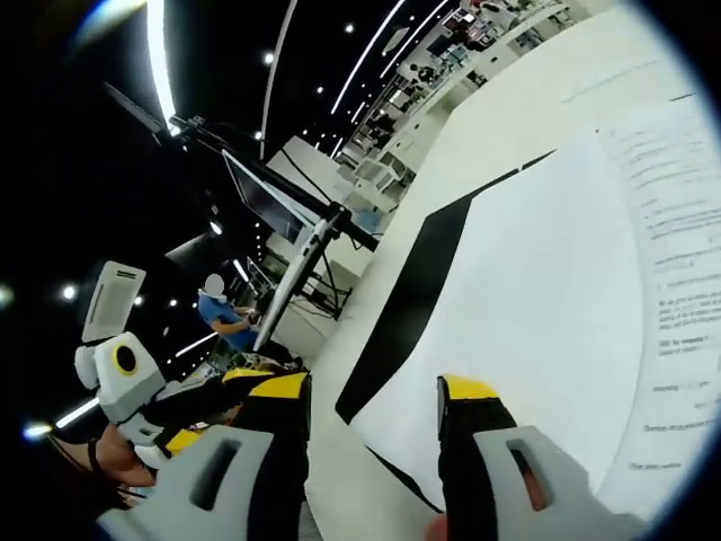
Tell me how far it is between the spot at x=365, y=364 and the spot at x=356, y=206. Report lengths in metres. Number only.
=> 4.0
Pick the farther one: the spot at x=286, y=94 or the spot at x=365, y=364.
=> spot at x=286, y=94
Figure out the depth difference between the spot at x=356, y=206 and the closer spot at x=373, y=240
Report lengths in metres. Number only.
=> 3.4
